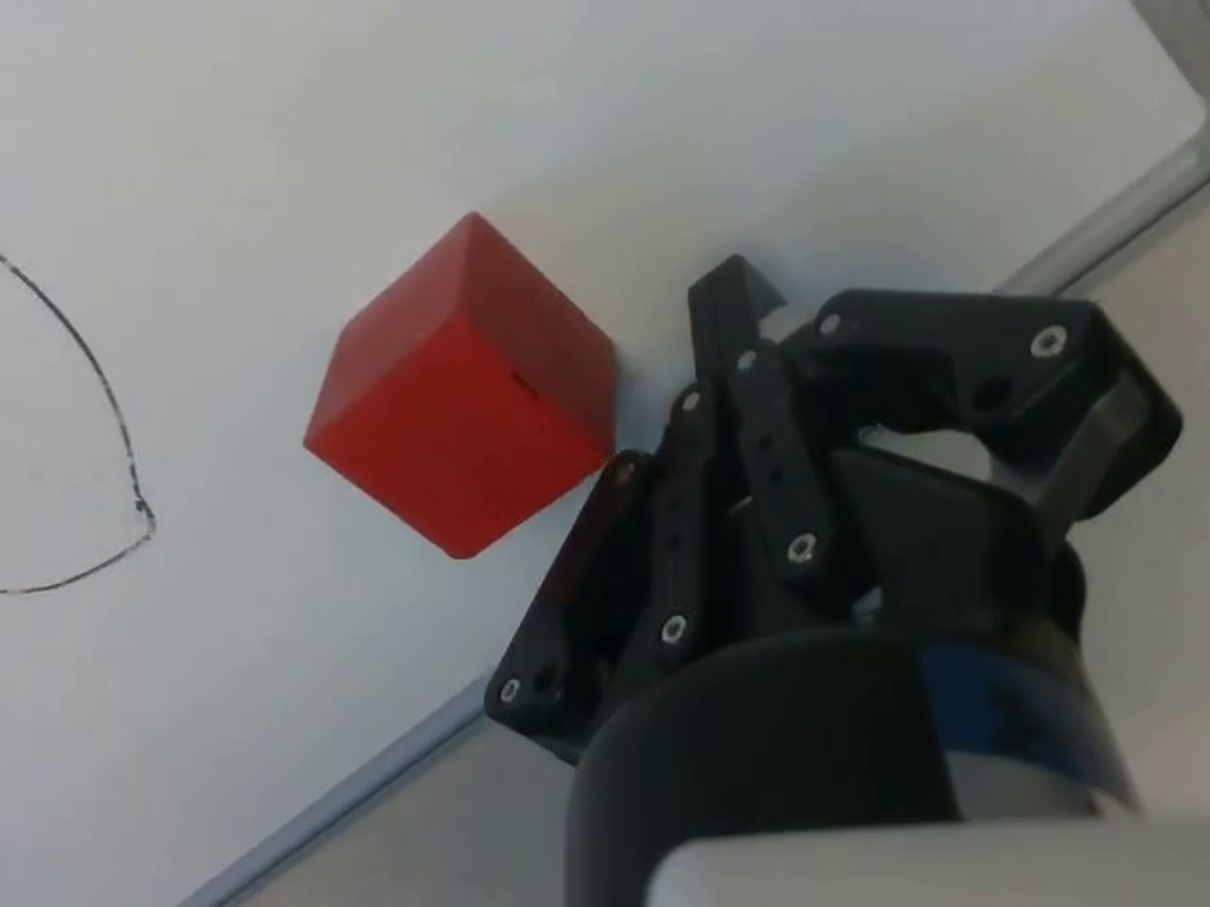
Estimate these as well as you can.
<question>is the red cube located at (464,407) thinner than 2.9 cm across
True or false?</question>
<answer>False</answer>
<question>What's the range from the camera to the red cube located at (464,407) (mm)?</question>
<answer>239 mm</answer>
